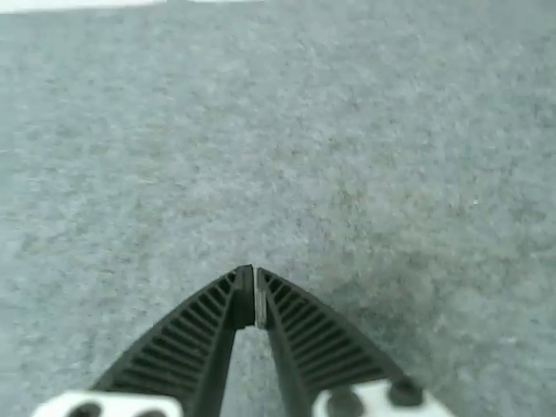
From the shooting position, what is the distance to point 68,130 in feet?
0.99

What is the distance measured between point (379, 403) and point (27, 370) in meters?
0.20

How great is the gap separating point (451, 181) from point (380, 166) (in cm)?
4.7

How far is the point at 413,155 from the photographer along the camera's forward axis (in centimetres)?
28.0

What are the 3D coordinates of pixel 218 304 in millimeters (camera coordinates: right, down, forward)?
(-16, 27, 111)

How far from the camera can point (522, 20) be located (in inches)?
15.00

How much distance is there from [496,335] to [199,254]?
0.552 feet

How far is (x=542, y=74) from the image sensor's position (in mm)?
330

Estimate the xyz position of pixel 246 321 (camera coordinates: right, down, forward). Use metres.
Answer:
(-0.009, 0.035, 0.122)

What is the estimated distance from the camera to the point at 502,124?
296 millimetres

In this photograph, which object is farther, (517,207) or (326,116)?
(326,116)

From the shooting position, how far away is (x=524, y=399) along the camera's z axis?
0.19m

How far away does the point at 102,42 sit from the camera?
0.38m

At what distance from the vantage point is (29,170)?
0.28 m

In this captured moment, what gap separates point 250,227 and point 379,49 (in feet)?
0.72

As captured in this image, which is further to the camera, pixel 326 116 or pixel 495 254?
pixel 326 116

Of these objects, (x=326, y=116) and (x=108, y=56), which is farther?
(x=108, y=56)
